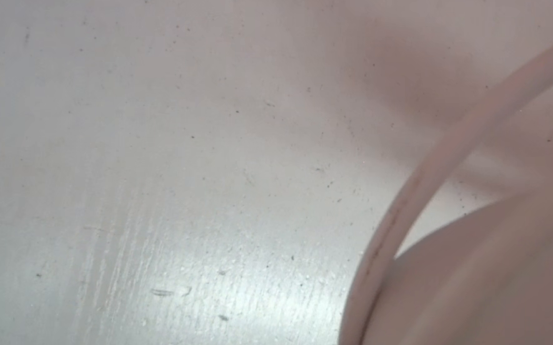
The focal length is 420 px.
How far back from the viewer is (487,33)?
6.49 inches

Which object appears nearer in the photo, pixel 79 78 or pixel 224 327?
pixel 79 78

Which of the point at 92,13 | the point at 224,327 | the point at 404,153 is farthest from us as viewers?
the point at 224,327

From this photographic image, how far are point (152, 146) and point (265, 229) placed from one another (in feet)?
0.185

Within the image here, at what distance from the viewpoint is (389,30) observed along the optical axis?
162 mm

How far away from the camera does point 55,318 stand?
19.4 centimetres

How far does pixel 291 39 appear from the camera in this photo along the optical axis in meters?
0.161

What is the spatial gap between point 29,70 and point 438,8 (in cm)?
15.3

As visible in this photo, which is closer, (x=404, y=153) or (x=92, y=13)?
(x=92, y=13)

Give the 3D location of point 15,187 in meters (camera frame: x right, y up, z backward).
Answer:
(-0.093, -0.004, -0.174)

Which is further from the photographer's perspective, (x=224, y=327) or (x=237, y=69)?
(x=224, y=327)

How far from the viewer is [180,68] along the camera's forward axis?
162mm

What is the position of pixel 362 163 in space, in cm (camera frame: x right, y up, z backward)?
(3.9, 0.4, -18.1)

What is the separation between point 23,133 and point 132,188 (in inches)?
1.58

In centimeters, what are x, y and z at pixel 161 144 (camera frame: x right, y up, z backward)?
(-4.2, 1.1, -17.2)

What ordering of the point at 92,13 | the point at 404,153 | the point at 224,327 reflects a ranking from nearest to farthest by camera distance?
the point at 92,13 < the point at 404,153 < the point at 224,327

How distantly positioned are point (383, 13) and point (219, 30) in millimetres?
64

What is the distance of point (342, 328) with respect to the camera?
9.0 cm

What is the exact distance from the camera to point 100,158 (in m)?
0.172

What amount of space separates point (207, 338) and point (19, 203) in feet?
0.304

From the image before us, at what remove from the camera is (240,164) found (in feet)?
0.581

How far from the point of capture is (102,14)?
0.506 feet
